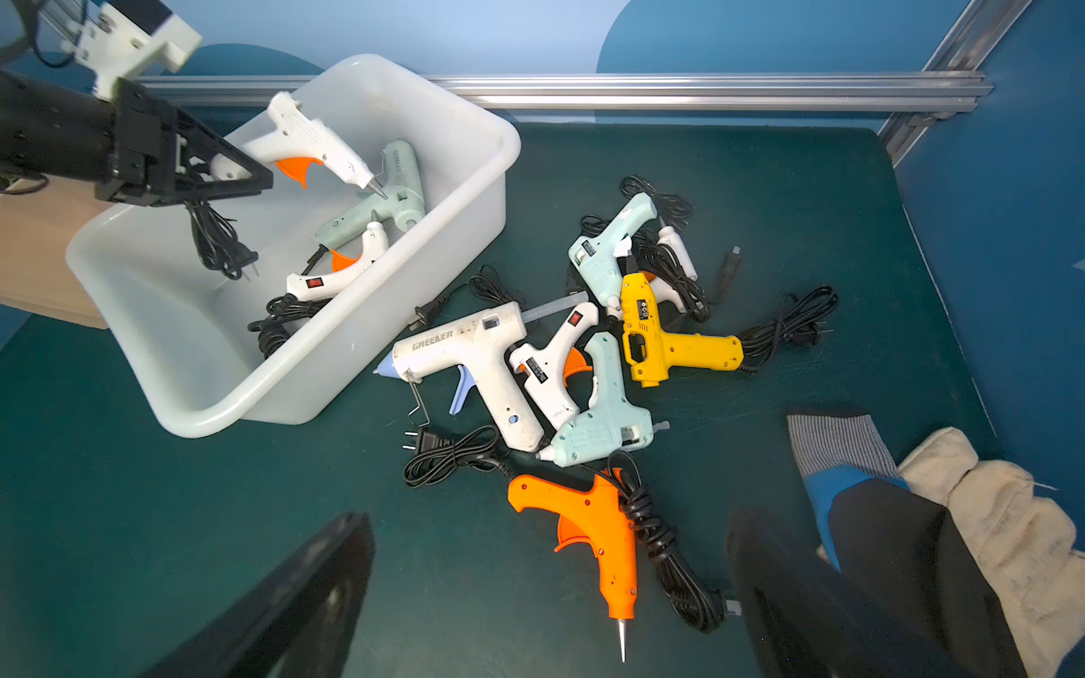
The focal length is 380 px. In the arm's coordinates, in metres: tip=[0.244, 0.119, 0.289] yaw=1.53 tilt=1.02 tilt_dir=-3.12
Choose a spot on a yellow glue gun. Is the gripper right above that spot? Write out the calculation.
Yellow glue gun: at (657, 349)
Where the gripper would land: (573, 562)
Error right in the picture ≈ 0.092 m
Error up in the picture ≈ 0.174 m
Picture right, in the arm's axes = (cos(yaw), sin(yaw)) = (cos(1.53), sin(1.53)) = (0.041, 0.999)
Picture up, in the arm's axes = (-sin(yaw), cos(yaw)) = (-0.999, 0.041)
Move = error right · picture right + error up · picture up = 0.092 · (0.041, 0.999) + 0.174 · (-0.999, 0.041) = (-0.170, 0.099) m
Goal = tip + move = (0.244, 0.119) + (-0.170, 0.099) = (0.074, 0.218) m
Length of the move = √((-0.170)² + 0.099²) = 0.197 m
Lined up (within 0.02 m)? 0.197 ≥ 0.02, so no
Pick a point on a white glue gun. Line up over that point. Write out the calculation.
White glue gun: at (303, 142)
Where the gripper would land: (573, 562)
Error right in the picture ≈ -0.234 m
Error up in the picture ≈ 0.303 m
Picture right, in the arm's axes = (cos(yaw), sin(yaw)) = (cos(1.53), sin(1.53)) = (0.041, 0.999)
Picture up, in the arm's axes = (-sin(yaw), cos(yaw)) = (-0.999, 0.041)
Move = error right · picture right + error up · picture up = -0.234 · (0.041, 0.999) + 0.303 · (-0.999, 0.041) = (-0.312, -0.221) m
Goal = tip + move = (0.244, 0.119) + (-0.312, -0.221) = (-0.068, -0.102) m
Length of the move = √((-0.312)² + (-0.221)²) = 0.382 m
Lined up before moving (within 0.02 m)? 0.382 ≥ 0.02, so no
